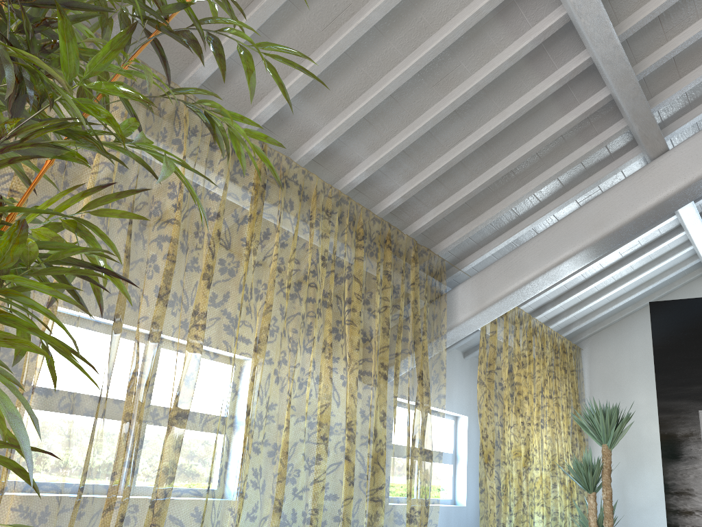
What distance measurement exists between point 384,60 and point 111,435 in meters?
6.07

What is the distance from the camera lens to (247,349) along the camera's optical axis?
813cm

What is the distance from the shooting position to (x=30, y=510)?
243 inches

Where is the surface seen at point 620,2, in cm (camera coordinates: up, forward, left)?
(148, 344, -153)

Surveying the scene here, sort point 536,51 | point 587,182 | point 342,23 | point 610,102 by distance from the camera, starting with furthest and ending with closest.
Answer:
point 587,182 → point 610,102 → point 536,51 → point 342,23

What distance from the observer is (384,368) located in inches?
494

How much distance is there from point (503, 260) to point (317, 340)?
4127 mm

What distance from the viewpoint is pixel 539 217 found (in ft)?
16.1

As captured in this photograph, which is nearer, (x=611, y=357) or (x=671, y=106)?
(x=671, y=106)

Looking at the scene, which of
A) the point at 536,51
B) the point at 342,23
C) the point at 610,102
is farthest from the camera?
the point at 610,102

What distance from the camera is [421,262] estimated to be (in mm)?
9505

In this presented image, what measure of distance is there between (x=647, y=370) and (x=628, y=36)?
179 inches

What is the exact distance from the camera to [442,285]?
992 centimetres

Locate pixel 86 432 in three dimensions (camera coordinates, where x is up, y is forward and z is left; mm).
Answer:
(-1990, 7158, 3112)

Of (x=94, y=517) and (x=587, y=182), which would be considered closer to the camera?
(x=587, y=182)

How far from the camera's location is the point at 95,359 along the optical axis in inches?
295

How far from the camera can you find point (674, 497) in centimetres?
497

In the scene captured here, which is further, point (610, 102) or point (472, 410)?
point (472, 410)

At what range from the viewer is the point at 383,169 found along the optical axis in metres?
4.00

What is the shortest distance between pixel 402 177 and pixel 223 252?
16.1ft

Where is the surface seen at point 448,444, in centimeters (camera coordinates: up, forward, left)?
(-196, 660, -105)

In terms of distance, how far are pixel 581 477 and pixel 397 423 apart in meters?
5.08

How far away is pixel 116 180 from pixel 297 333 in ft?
10.4
